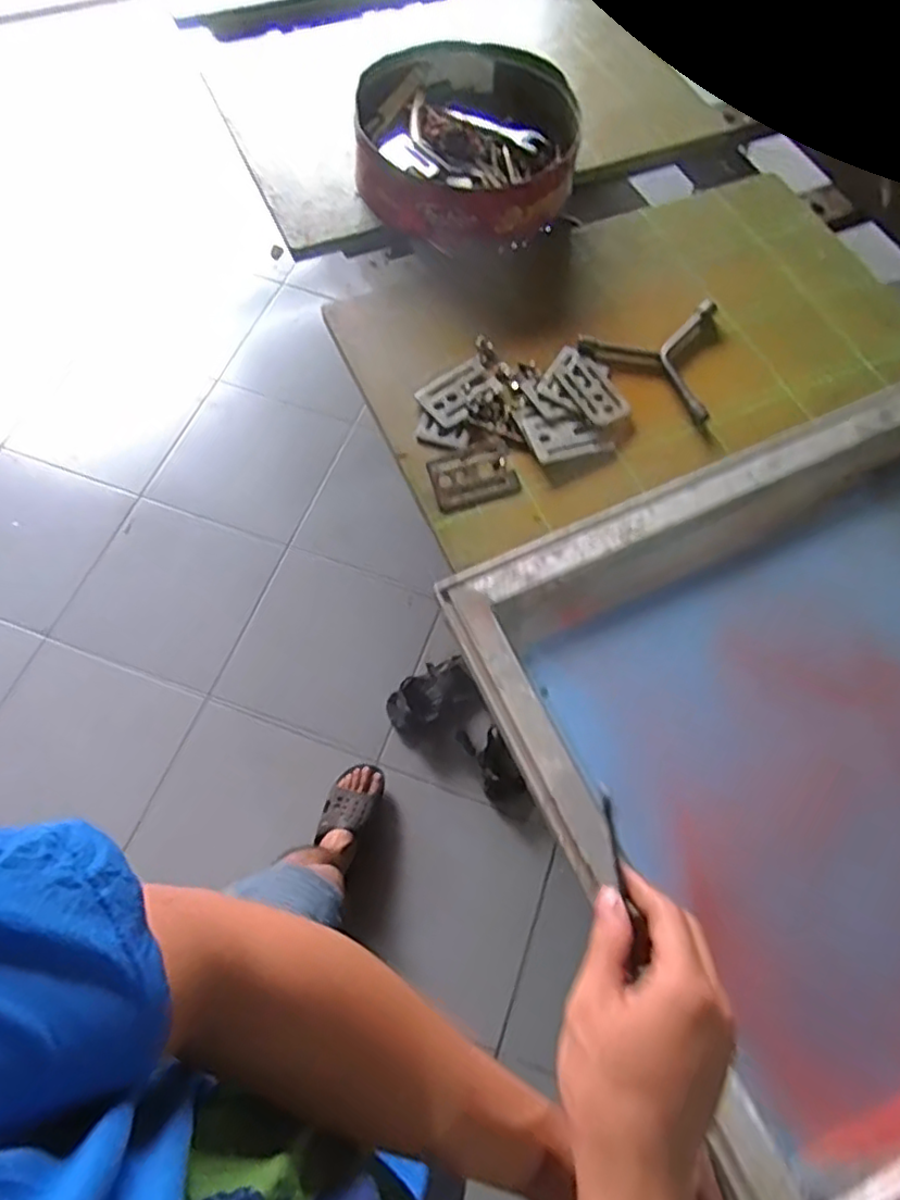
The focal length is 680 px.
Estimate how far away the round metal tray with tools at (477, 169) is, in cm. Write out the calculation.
Edge pixels: (354, 146), (580, 146)
Real size ≈ 25.8 cm
Size in pixels = 580 - 354 = 226 px
Distance = focal length * real size / size in pixels = 680 * 25.8 / 226 = 77.6 cm
